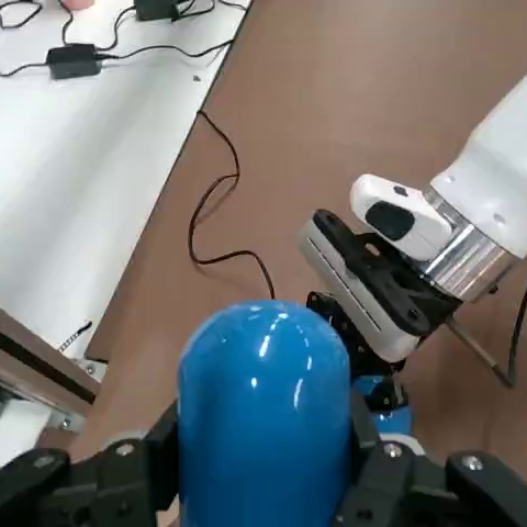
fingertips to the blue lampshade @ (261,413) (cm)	5.2
